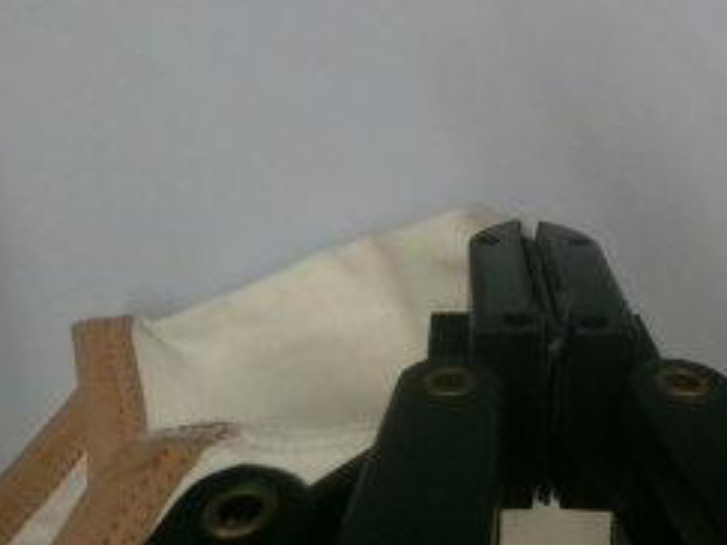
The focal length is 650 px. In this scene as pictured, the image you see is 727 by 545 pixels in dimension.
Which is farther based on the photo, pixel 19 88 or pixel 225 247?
pixel 19 88

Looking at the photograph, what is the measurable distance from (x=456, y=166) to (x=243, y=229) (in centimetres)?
5.5

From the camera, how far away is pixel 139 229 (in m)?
0.168

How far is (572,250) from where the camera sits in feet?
0.319

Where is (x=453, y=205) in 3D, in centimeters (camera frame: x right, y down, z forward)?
(2.3, -1.7, 16.0)

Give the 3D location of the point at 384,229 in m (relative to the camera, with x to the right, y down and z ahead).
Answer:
(0.006, -0.011, 0.160)

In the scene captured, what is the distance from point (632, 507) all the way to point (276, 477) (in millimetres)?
41

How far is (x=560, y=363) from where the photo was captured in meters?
0.080

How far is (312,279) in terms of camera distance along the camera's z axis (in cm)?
15.7

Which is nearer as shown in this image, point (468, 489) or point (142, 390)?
point (468, 489)

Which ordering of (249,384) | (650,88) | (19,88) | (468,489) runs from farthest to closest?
(19,88)
(650,88)
(249,384)
(468,489)

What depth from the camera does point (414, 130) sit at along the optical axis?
17.0cm

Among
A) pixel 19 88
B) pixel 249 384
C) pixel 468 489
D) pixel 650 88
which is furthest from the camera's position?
pixel 19 88

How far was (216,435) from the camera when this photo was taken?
5.25 inches

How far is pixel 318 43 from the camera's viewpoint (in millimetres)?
184

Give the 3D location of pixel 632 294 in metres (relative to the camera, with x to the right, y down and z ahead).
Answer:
(0.063, 0.005, 0.146)

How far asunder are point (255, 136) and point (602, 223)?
0.302ft

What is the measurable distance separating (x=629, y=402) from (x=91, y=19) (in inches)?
7.30

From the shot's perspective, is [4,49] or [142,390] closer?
[142,390]

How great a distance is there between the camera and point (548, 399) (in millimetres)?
82

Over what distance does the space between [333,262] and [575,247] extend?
71 millimetres

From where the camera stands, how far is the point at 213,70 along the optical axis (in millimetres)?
184

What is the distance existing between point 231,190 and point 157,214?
0.74 inches
